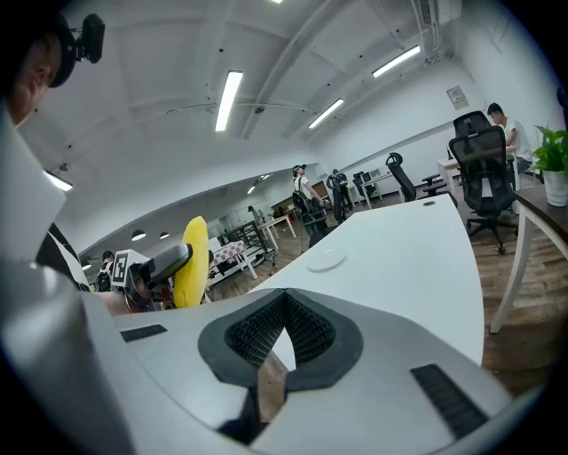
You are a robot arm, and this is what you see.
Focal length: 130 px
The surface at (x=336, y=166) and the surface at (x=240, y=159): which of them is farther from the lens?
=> The surface at (x=336, y=166).
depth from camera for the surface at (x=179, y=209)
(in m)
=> 5.18 m.
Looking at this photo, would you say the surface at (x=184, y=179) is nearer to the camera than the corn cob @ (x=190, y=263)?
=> No.
